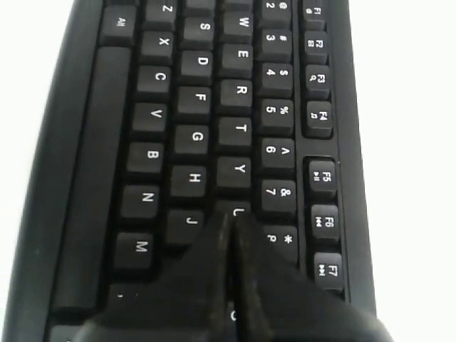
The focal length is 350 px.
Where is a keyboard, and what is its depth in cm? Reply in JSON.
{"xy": [192, 110], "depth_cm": 15.6}
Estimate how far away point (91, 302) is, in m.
0.130
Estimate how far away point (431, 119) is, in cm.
18.5
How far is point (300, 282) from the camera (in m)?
0.073
